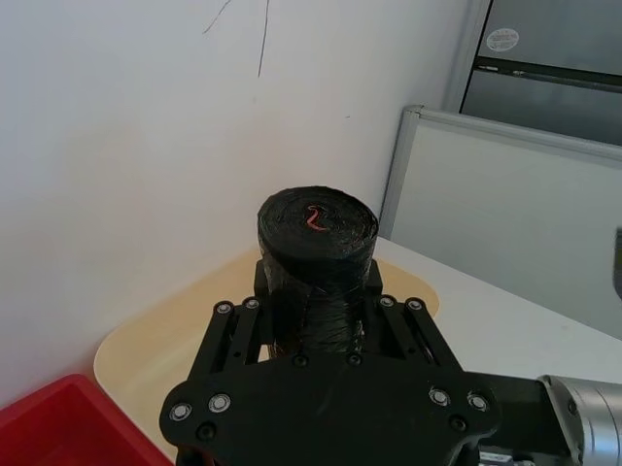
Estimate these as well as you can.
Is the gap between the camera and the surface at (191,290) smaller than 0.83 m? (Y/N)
Y
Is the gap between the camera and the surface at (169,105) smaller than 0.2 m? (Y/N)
N
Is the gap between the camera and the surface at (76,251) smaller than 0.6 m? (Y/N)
Y
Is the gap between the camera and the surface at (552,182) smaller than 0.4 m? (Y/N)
N
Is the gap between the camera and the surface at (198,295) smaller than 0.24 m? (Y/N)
N
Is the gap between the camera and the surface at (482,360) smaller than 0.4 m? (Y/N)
N
